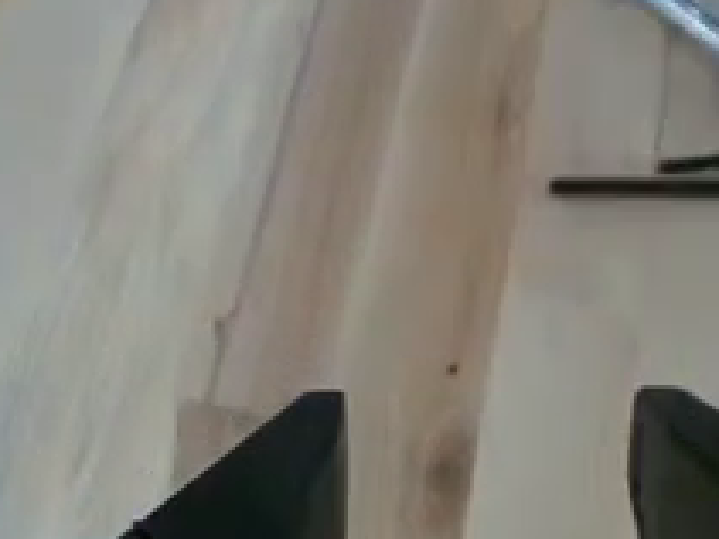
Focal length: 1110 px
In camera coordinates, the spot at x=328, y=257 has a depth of 33 cm.
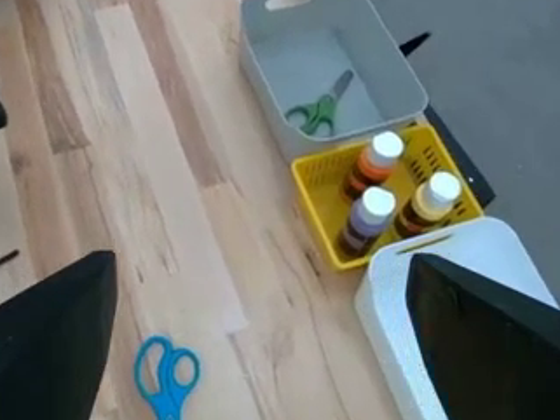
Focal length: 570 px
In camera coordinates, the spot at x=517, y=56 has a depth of 191 cm.
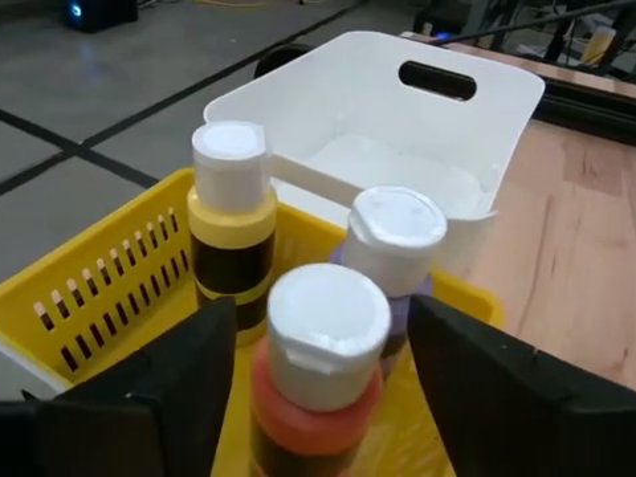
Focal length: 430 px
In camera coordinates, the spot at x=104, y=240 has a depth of 17 cm.
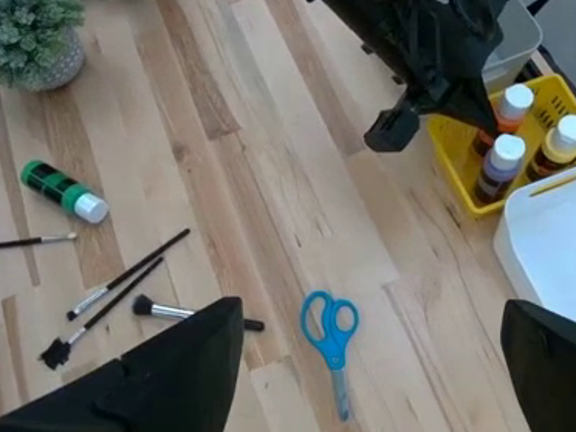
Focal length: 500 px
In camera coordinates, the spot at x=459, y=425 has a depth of 45 cm.
